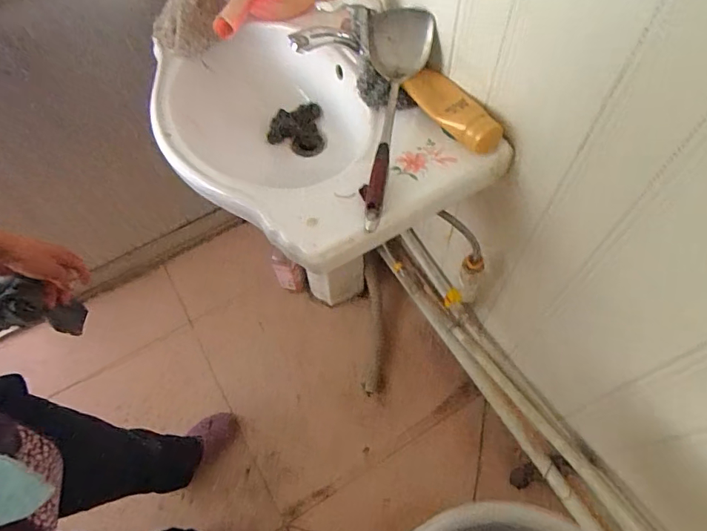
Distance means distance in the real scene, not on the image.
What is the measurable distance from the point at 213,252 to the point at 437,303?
73.2 cm

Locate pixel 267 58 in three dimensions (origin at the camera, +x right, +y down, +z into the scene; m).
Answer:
(-0.155, -0.370, 0.829)

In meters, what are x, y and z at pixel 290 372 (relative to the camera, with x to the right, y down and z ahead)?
(-0.174, 0.297, 1.288)

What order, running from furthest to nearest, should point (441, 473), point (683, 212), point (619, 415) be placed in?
point (441, 473) → point (619, 415) → point (683, 212)

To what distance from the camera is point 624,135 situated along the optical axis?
539mm

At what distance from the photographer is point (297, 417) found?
1.235m

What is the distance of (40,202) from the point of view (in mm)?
1077

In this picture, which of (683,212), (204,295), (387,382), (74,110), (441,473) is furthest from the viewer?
(204,295)

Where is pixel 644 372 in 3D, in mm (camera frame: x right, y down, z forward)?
(403, 149, 650)

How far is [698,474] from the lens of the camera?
64.9 centimetres

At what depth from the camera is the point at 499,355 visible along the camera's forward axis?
3.231 feet

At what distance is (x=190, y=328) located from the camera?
1.340 meters

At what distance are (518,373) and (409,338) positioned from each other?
0.358 metres

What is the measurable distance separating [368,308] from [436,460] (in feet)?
1.379

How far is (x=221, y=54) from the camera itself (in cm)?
80.4

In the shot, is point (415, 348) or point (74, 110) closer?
point (74, 110)

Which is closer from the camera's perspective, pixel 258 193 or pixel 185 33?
pixel 258 193

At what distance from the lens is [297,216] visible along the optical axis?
607 millimetres

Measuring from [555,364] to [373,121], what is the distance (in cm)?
56.5

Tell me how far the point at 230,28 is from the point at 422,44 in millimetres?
276

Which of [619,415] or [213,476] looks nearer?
[619,415]

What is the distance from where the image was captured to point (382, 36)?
68.7 centimetres

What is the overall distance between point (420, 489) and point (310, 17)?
104.1 cm
